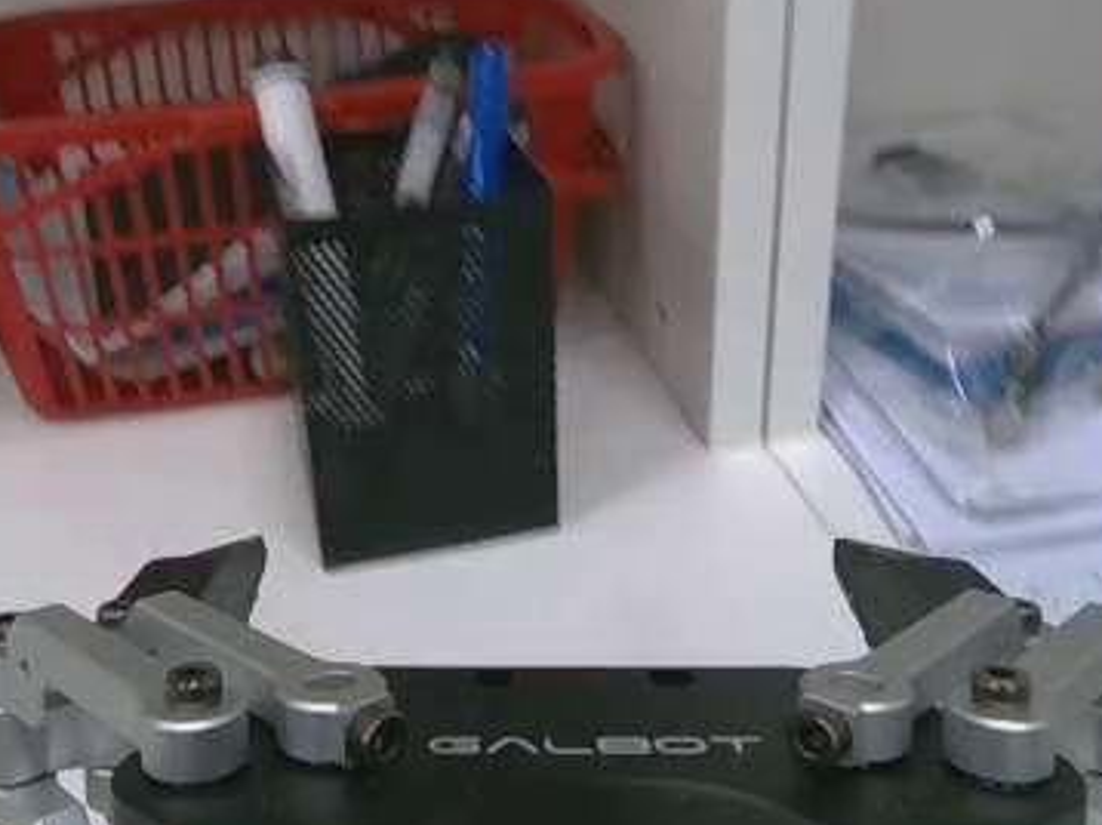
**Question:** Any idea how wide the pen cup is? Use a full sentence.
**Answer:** A grasp on the pen cup requires a jaw opening of about 7 cm.

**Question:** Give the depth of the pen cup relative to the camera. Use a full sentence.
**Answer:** The distance from the camera to the pen cup is 33 cm.

